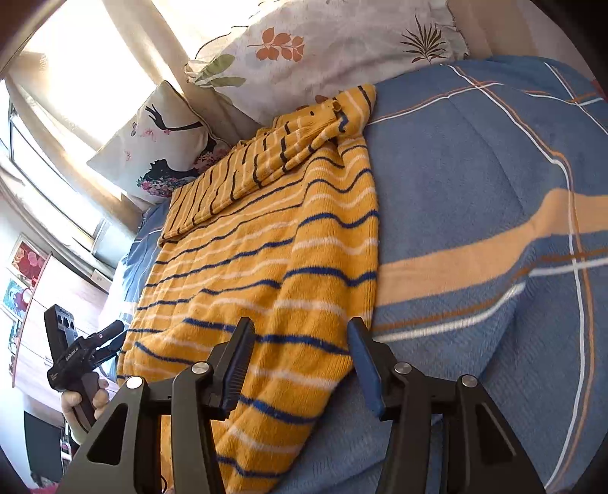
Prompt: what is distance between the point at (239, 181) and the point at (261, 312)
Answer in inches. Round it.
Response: 8

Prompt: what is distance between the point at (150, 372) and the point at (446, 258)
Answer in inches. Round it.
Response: 10

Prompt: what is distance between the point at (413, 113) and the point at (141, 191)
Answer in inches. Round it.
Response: 25

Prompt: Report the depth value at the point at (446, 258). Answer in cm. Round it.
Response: 11

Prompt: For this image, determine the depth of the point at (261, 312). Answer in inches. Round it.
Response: 6

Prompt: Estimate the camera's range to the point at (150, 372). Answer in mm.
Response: 169

